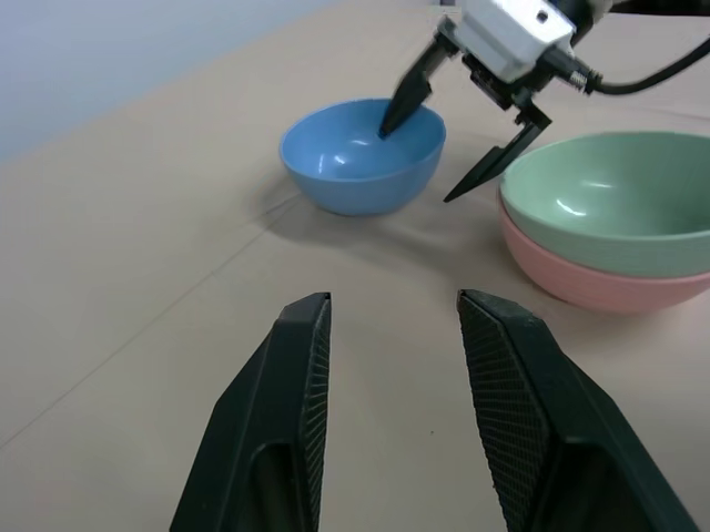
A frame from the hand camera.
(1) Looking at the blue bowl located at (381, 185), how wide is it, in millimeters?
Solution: Probably around 125 millimeters.
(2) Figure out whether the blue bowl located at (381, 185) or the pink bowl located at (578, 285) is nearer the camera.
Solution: The pink bowl.
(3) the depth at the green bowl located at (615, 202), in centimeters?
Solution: 30.0 centimeters.
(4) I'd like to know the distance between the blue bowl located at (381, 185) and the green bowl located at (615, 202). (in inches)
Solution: 6.4 inches
